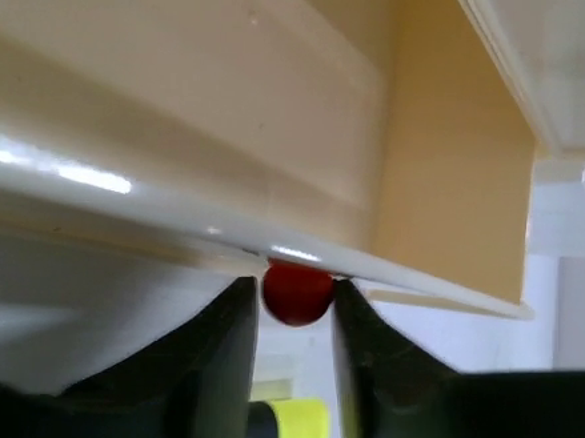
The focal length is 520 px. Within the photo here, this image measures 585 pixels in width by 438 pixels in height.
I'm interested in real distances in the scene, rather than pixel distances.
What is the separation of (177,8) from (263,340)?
0.372 ft

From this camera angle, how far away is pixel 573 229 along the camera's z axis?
15.05 inches

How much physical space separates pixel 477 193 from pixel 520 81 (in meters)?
0.076

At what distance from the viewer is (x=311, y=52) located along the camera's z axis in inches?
8.10

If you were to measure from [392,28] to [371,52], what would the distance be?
30 mm

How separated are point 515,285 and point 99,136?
0.541 feet

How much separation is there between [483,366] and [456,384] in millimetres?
443

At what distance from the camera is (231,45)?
0.171 m

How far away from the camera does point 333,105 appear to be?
8.72 inches

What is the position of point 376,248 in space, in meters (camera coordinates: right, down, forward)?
(0.040, 0.014, 0.246)

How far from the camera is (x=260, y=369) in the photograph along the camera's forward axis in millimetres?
188

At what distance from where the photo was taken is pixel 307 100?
0.207 meters

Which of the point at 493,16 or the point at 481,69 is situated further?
the point at 481,69

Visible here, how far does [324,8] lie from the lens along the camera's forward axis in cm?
21.3

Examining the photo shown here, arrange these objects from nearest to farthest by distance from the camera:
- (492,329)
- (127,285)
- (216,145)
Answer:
(127,285), (216,145), (492,329)

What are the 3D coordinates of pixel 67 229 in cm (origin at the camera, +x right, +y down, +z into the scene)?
(-5.3, 0.3, 12.4)

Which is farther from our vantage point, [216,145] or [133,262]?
[216,145]

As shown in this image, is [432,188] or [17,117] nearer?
[17,117]

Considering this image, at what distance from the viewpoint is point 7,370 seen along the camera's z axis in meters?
0.116

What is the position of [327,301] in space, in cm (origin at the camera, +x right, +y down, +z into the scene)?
(0.9, 2.2, 13.6)

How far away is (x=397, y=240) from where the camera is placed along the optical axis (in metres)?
0.241

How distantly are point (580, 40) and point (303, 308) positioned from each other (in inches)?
3.82

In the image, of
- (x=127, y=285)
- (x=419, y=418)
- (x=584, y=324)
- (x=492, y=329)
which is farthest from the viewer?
(x=584, y=324)
